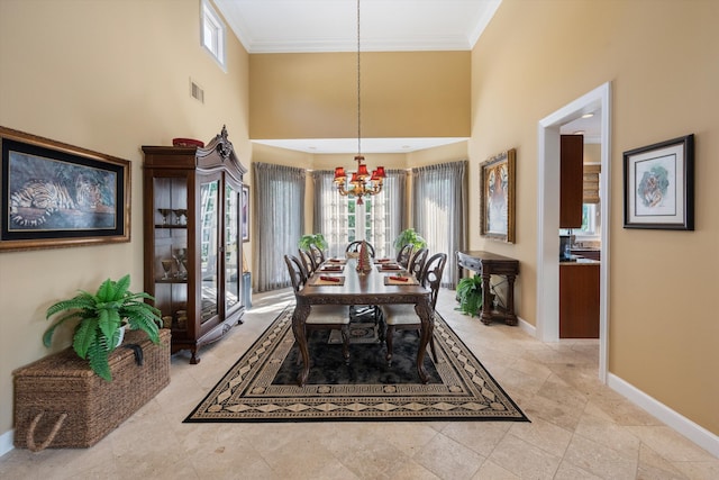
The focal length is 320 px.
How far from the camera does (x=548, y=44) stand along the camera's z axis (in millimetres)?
3273

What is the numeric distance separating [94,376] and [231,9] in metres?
4.94

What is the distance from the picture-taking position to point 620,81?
2.36 m

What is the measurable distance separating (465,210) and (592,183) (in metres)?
2.43

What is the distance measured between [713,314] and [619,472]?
999 millimetres

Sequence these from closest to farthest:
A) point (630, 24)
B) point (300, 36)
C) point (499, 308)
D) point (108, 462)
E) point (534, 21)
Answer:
point (108, 462) → point (630, 24) → point (534, 21) → point (499, 308) → point (300, 36)

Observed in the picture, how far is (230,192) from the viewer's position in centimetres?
369

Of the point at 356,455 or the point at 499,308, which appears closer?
the point at 356,455

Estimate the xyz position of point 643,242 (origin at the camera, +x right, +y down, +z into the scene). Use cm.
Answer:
(194, 2, 218)

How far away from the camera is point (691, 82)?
1853mm

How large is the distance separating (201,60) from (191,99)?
2.02 ft

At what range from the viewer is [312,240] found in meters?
6.02

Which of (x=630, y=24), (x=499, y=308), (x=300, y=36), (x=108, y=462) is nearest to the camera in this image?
(x=108, y=462)

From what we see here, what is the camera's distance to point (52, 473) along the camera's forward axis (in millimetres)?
1604

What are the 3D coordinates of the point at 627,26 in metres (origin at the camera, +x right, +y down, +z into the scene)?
(1.93, -1.54, 2.30)

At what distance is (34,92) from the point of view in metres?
1.86

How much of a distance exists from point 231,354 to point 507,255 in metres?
3.54

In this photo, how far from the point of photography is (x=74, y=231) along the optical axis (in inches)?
84.0

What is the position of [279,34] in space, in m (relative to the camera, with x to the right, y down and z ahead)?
(-1.32, -3.37, 5.23)

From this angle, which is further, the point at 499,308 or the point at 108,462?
the point at 499,308

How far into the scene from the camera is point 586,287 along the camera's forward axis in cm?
342

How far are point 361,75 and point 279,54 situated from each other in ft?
4.83

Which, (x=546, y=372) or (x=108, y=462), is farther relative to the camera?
(x=546, y=372)
